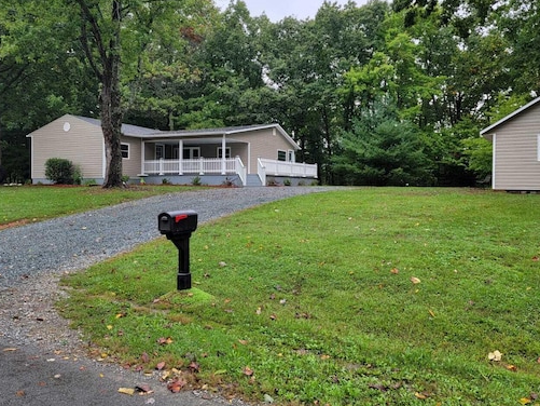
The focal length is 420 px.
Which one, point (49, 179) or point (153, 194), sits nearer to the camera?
point (153, 194)

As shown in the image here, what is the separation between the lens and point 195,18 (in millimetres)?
18850

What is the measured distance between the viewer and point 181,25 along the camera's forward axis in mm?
18979

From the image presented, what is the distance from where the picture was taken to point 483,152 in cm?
1927

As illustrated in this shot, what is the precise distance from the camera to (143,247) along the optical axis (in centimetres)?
719

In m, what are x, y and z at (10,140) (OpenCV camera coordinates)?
(-18.84, -4.54, 30.76)

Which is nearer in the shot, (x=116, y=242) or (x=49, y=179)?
(x=116, y=242)

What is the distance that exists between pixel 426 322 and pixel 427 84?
2762 cm

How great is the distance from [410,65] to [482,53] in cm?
520

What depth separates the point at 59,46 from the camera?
16.7 m

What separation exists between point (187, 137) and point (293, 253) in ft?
62.0

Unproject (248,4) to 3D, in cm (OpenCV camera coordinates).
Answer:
(-177, -1634, 3377)

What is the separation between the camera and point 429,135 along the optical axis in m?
27.4

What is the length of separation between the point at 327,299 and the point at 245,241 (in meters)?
2.71

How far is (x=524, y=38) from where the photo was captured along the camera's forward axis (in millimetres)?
11695

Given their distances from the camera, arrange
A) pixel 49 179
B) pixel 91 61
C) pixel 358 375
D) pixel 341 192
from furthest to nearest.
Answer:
pixel 49 179 > pixel 91 61 > pixel 341 192 > pixel 358 375

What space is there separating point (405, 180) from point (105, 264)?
807 inches

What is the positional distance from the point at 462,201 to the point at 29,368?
34.6 ft

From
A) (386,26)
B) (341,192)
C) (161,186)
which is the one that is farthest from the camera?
(386,26)

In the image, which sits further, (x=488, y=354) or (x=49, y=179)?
(x=49, y=179)

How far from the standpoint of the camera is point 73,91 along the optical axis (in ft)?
96.3

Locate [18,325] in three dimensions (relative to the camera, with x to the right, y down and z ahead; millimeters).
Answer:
(-2409, 1169, 4157)

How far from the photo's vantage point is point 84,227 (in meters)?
9.75
